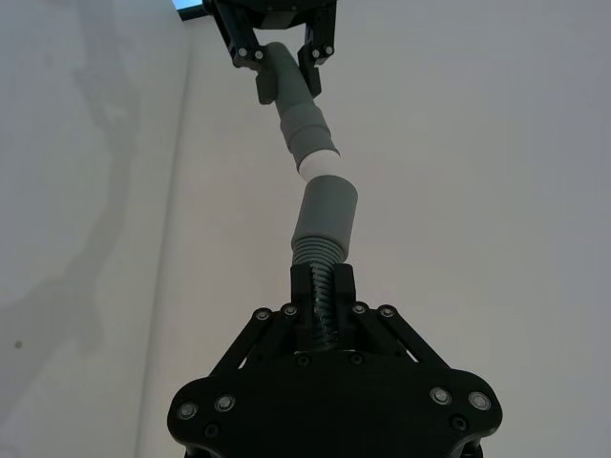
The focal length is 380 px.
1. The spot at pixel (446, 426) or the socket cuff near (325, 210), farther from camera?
the socket cuff near (325, 210)
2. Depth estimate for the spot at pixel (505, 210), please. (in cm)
45.8cm
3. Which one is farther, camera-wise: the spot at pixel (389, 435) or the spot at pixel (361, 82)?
the spot at pixel (361, 82)
